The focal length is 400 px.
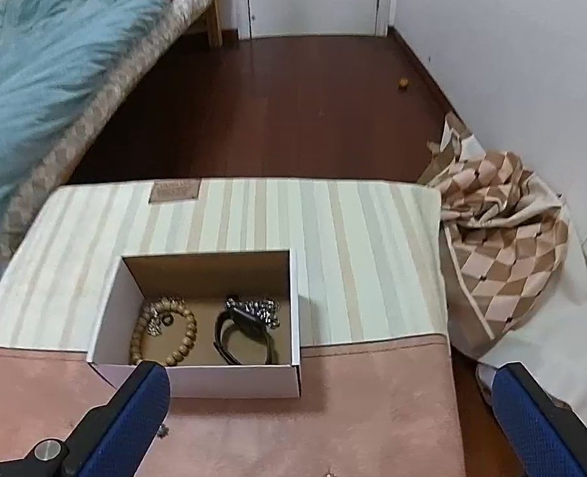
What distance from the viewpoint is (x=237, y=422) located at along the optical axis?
0.33m

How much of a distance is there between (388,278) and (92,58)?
83.0 cm

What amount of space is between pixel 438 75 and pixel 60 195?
158.8 centimetres

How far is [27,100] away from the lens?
59.5 centimetres

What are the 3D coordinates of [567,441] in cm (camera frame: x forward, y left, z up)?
(6.1, -5.7, -4.3)

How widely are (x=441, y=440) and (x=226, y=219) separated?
1.183 ft

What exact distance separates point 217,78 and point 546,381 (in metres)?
1.89

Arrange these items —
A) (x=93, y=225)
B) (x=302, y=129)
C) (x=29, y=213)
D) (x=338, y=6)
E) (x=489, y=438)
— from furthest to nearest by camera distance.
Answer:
(x=338, y=6) → (x=302, y=129) → (x=489, y=438) → (x=29, y=213) → (x=93, y=225)

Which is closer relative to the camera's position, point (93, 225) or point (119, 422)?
point (119, 422)

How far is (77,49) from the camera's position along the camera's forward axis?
76.0 cm

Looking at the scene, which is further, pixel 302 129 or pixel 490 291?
pixel 302 129

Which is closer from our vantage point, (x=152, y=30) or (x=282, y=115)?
(x=152, y=30)

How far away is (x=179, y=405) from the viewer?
1.118ft

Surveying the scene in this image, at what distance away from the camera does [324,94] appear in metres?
1.70

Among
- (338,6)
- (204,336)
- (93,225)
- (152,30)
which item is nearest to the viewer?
(204,336)

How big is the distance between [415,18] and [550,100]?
4.275 feet

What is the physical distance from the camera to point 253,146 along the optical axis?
142.7 centimetres

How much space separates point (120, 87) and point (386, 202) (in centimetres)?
79.2

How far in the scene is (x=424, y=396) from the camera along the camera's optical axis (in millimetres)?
335

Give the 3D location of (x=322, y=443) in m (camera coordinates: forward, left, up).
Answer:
(0.312, -0.022, -0.178)

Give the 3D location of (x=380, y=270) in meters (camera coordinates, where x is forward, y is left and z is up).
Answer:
(0.441, -0.098, -0.036)

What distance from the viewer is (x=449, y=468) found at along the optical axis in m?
0.28

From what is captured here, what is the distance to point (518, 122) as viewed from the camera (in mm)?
962
